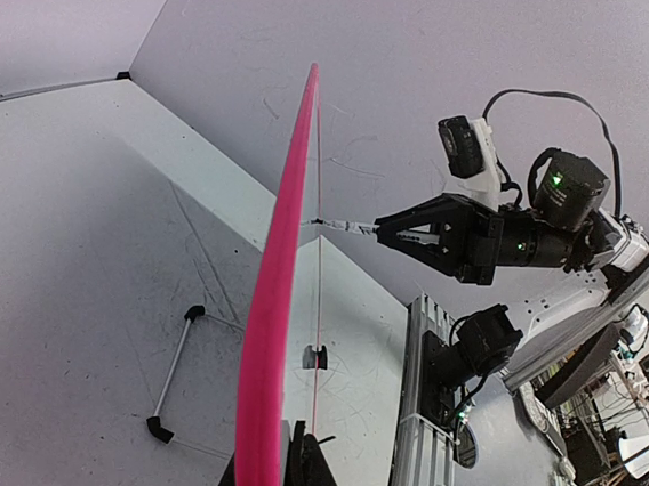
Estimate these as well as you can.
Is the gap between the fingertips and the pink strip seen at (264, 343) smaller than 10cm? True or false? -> true
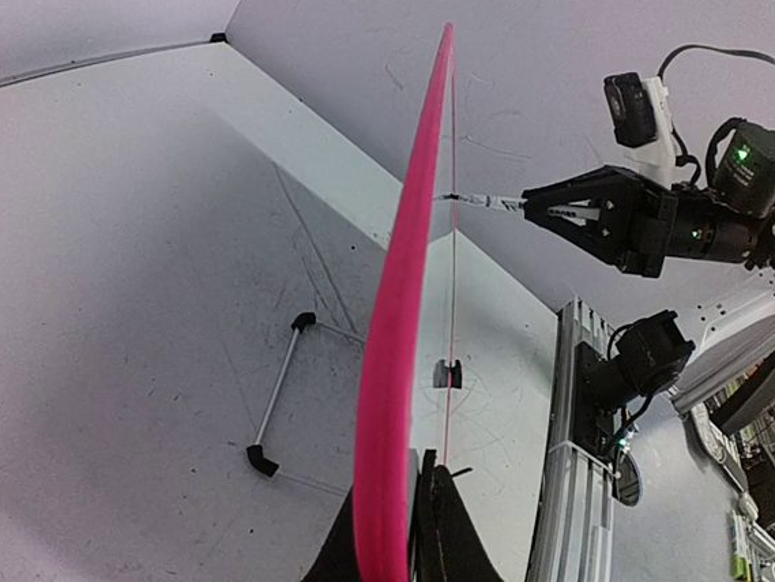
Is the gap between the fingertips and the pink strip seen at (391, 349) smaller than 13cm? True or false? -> true
